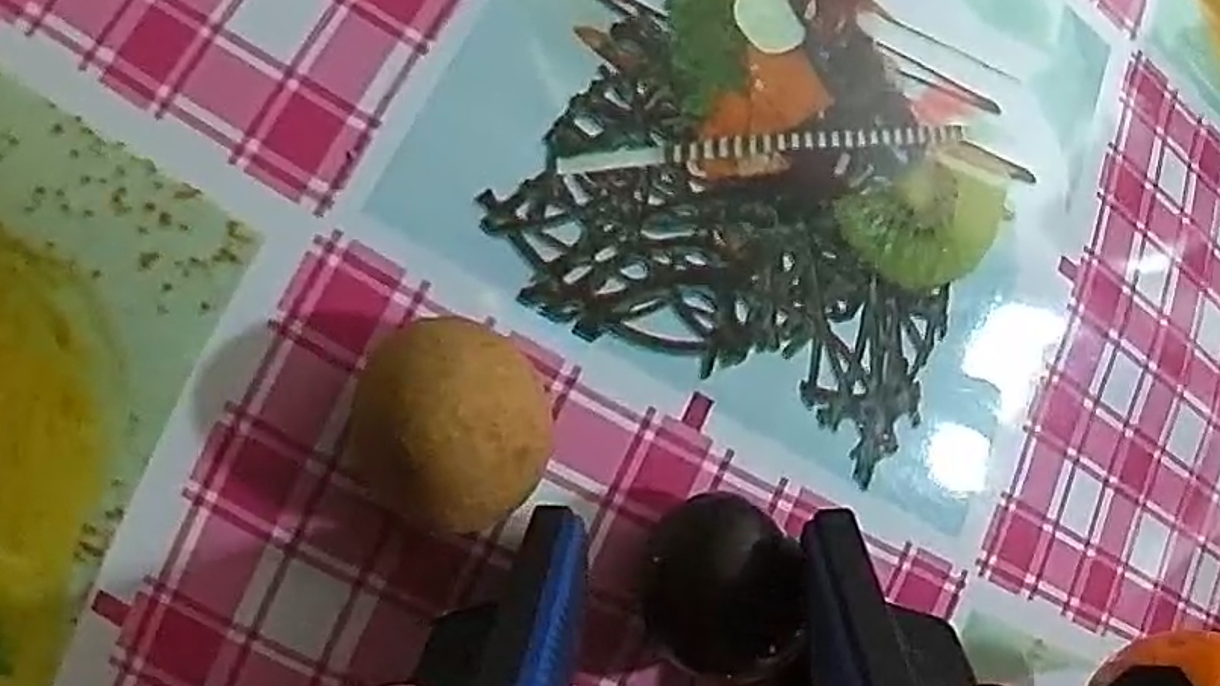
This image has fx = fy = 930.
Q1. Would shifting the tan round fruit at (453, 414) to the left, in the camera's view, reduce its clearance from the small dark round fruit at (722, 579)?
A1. no

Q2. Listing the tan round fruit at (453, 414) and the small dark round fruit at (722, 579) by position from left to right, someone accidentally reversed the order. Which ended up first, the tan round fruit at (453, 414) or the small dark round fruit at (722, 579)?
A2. the small dark round fruit

